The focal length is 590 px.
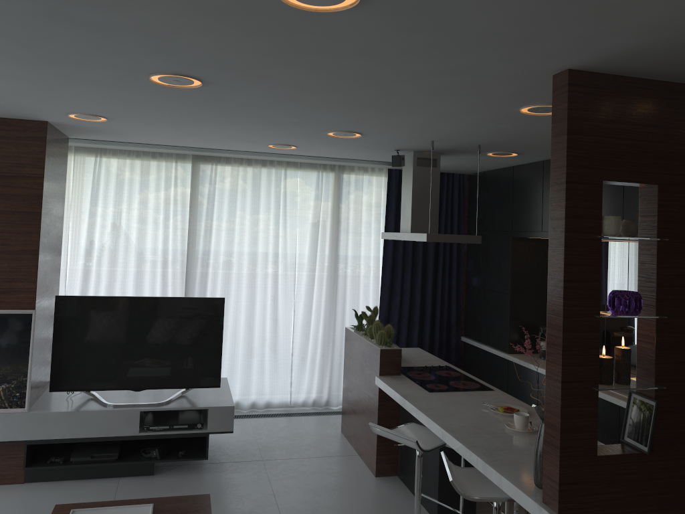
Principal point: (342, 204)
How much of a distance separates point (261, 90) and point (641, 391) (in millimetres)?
2261

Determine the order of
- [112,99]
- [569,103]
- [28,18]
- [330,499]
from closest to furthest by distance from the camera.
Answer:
[28,18] → [569,103] → [112,99] → [330,499]

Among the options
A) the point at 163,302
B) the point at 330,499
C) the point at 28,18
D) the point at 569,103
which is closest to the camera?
the point at 28,18

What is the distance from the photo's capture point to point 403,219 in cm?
510

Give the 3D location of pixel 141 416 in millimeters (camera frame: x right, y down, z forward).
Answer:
(-1527, 1613, 4489)

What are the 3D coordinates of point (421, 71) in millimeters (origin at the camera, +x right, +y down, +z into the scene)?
(341, -577, 2564)

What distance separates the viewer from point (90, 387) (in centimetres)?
439

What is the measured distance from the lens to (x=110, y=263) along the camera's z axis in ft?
18.7

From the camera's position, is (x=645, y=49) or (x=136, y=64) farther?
(x=136, y=64)

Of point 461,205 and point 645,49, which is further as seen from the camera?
point 461,205

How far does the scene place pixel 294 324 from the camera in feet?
20.1

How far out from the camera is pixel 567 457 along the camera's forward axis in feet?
7.74

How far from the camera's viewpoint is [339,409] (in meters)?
6.17

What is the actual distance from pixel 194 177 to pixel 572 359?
173 inches

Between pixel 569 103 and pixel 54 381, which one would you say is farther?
pixel 54 381

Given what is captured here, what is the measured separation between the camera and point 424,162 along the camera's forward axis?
525 cm

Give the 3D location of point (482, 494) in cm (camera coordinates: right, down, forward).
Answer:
(66, 137, 279)

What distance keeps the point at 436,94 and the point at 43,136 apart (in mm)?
2908

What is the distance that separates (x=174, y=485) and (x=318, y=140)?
272 cm

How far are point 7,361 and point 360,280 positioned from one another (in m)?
3.39

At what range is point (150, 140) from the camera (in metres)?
4.99

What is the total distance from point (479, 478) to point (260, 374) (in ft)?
11.2

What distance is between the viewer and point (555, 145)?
2.49m
